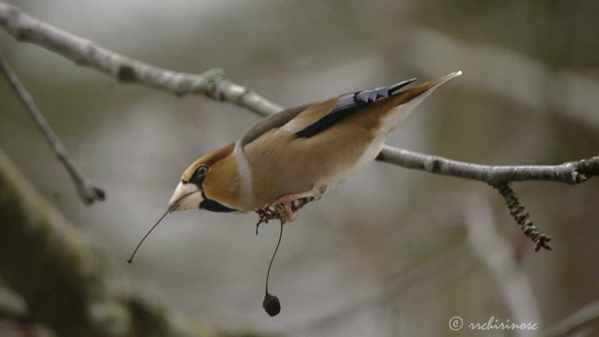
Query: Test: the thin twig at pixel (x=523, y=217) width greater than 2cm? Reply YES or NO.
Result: NO
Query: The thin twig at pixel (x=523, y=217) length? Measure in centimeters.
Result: 4.3
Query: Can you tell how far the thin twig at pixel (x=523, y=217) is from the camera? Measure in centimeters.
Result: 32.9
